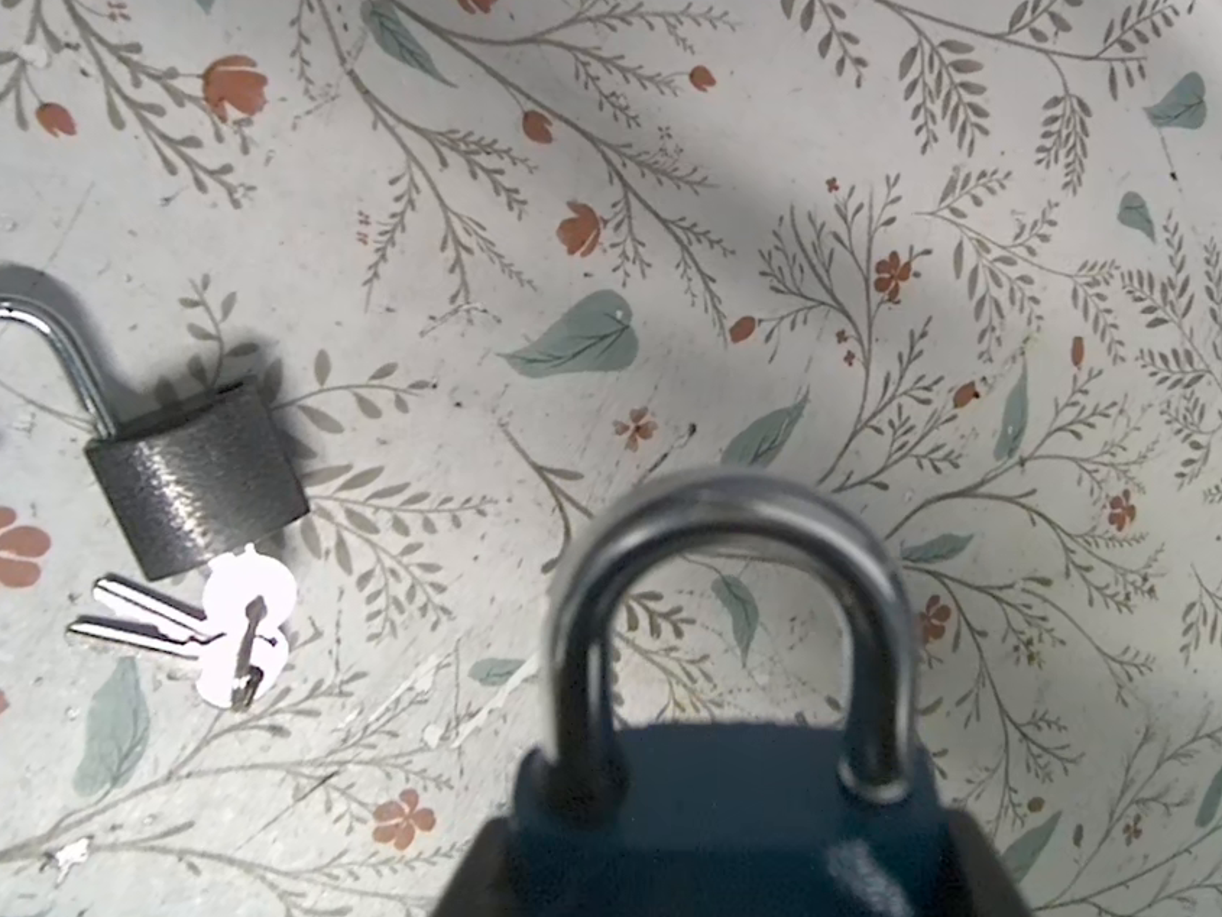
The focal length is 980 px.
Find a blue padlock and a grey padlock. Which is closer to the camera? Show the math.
Blue padlock: pixel (732, 859), depth ~ 7.7 cm
Grey padlock: pixel (201, 485), depth ~ 18.8 cm
Compare the depths: 7.7 < 18.8
Closer to the camera: blue padlock
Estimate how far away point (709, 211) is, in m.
0.248
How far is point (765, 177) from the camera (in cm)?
25.5
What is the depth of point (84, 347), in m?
0.186
